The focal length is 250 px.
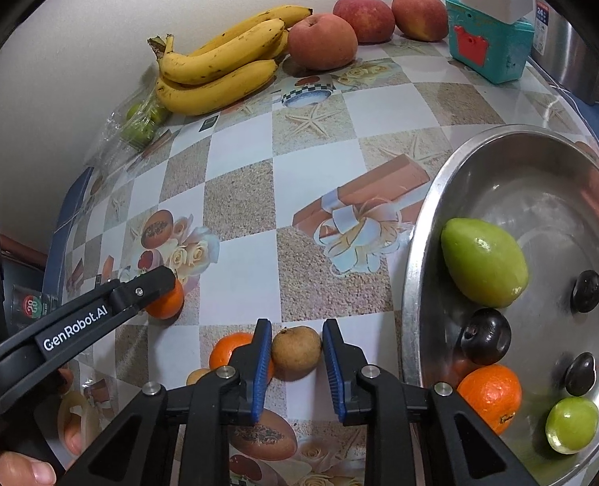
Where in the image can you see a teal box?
[490, 50]

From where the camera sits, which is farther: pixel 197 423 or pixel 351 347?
pixel 351 347

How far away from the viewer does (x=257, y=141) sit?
0.20m

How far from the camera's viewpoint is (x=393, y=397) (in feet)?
0.20

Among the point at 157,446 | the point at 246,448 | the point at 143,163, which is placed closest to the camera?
the point at 157,446

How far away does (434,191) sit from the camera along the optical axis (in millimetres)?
106

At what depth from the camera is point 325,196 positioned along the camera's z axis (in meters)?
0.16

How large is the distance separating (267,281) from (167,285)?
0.231ft

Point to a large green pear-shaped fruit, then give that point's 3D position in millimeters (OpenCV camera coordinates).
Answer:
[484, 263], at (85, 7, 88)

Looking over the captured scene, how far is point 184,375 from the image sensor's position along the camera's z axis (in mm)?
153

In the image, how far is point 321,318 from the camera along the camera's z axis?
0.449 ft

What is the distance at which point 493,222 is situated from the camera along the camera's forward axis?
0.12 meters

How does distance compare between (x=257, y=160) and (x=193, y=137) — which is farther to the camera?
(x=193, y=137)

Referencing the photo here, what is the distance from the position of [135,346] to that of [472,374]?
10.36 inches

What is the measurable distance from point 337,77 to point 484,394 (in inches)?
10.72

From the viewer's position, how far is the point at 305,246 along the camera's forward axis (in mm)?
154

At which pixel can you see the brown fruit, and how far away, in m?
[296,352], 0.115 m

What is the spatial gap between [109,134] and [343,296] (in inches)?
19.84

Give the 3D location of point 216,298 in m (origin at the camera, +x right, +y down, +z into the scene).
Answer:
(-0.059, 0.039, 0.165)

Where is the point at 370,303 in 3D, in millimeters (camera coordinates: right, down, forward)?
(40, 33, 131)

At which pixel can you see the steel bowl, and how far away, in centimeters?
(427, 245), 10.0 centimeters
